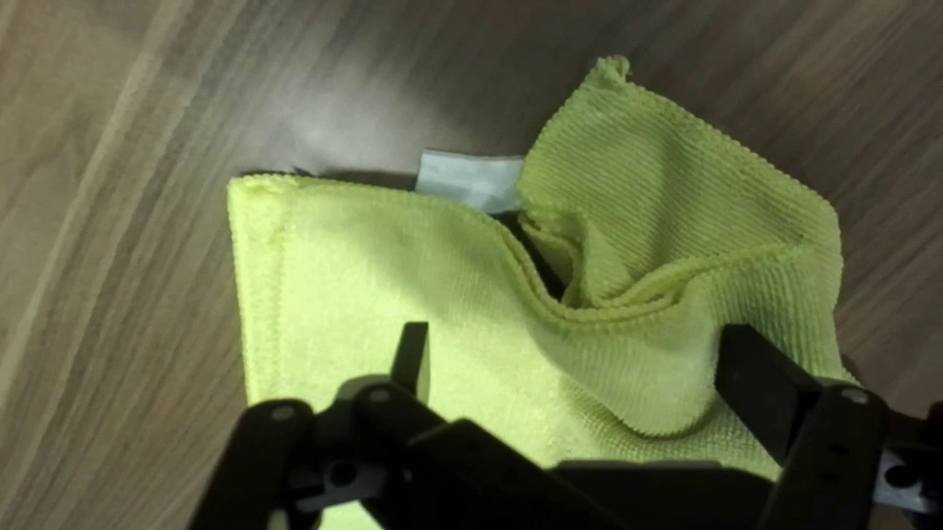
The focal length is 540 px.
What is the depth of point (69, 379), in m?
0.211
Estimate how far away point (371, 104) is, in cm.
17.0
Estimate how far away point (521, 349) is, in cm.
17.7
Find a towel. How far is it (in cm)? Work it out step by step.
Location: (686, 240)
Edges: (234, 244), (840, 274)
Size in the image = √((840 - 234)² + (274 - 244)²) = 607 px
True size ≈ 18.3 cm
Depth = focal length × true size / size in the image = 540 × 18.3 / 607 = 16.3 cm
